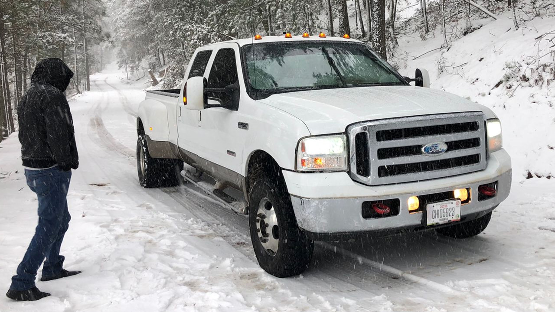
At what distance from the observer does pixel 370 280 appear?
411cm

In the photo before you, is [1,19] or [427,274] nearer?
[427,274]

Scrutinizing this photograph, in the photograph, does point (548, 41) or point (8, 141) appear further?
point (8, 141)

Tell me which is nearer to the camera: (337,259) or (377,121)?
(377,121)

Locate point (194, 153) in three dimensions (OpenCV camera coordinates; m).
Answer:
(-1.03, -0.03, 6.12)

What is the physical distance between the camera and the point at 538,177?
22.7 ft

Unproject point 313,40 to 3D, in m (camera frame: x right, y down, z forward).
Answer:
(0.40, -1.27, 5.46)

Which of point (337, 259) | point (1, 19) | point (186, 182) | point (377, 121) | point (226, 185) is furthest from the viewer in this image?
point (1, 19)

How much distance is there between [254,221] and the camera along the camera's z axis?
441 cm

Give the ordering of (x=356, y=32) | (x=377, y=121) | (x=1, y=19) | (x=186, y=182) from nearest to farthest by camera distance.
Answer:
(x=377, y=121) → (x=186, y=182) → (x=1, y=19) → (x=356, y=32)

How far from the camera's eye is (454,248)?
4.71m

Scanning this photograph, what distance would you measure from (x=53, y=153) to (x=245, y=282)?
1846mm

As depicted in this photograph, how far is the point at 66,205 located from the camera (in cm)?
420

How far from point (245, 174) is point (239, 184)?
0.81 feet

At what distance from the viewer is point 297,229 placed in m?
3.98

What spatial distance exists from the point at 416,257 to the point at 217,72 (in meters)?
3.00

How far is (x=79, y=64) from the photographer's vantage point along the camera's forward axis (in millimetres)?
63844

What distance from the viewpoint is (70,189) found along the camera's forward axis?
7719mm

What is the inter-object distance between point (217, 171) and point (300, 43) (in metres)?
1.67

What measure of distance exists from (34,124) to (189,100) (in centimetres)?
149

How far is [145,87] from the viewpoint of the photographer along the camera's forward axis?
52.2 metres

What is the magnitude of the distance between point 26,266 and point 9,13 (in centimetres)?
1406

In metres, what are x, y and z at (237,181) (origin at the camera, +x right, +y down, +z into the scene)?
(-0.40, 0.26, 4.94)
